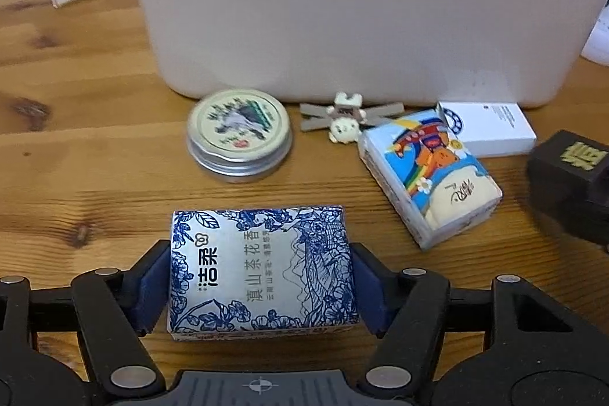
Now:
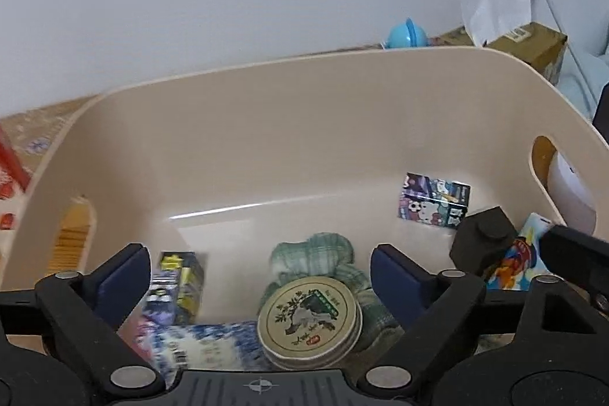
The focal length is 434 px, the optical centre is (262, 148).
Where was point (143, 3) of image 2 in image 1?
out of view
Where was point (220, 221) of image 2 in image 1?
out of view
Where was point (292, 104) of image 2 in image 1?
out of view
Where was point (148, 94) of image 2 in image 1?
out of view
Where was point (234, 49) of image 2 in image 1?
out of view
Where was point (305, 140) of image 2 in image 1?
out of view
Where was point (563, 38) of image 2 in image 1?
out of view
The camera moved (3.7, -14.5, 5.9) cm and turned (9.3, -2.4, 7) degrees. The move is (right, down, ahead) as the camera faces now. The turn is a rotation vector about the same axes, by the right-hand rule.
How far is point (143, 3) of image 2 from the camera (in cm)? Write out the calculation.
In image 1: out of view, so can't triangulate
Depth ≈ 46.5 cm
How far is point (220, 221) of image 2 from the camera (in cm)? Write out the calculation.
In image 1: out of view, so can't triangulate
Depth ≈ 32.7 cm
